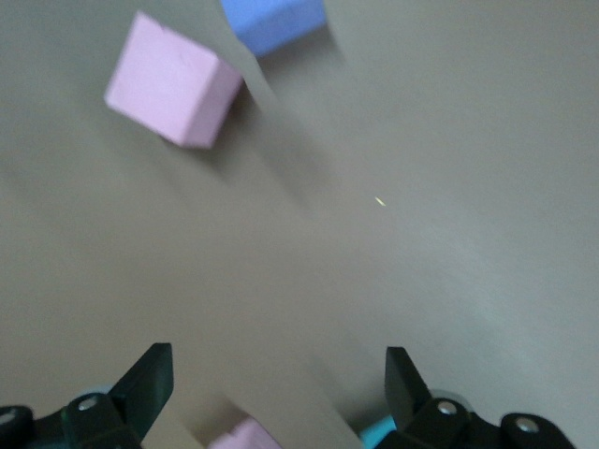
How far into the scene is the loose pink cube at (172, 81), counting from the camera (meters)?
0.237 meters
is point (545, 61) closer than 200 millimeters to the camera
nope
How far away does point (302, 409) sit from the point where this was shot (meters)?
0.346 meters
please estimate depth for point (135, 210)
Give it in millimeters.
321 millimeters
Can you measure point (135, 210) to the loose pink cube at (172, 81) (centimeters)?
13.2 centimeters
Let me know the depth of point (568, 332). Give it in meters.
0.302 meters
